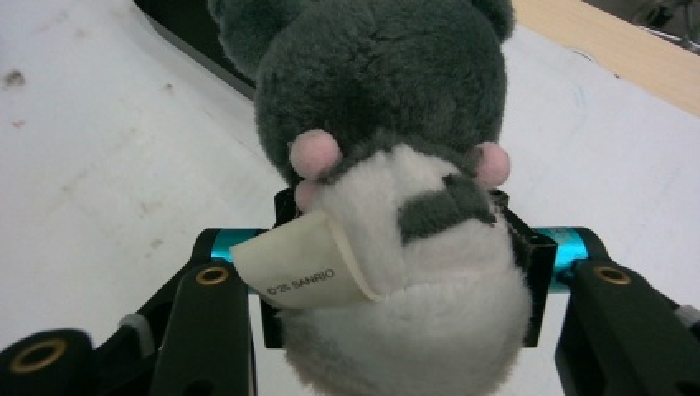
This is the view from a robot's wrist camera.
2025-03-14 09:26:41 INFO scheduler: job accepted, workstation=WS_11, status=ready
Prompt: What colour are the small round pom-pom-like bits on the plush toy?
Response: They are pink.

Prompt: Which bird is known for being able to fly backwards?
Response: The hummingbird is known for flying backwards.

Prompt: Is distance camera to the point at (x=368, y=220) smaller than 100 millimetres?
Response: yes

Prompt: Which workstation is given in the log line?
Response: WS_11

Prompt: As seen in the photo, which lies farther from the camera: the point at (x=167, y=274) or the point at (x=425, y=53)?
Response: the point at (x=167, y=274)

Prompt: am i right that the plush toy at pixel (x=397, y=165) is further from camera than the point at (x=628, y=43)
Response: no

Prompt: The point at (x=656, y=282) vs the point at (x=101, y=203): is the first one farther from the camera?
Response: no

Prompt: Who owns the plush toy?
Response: I can't tell from the photo who owns it.

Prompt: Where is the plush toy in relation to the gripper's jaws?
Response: Between the two jaws

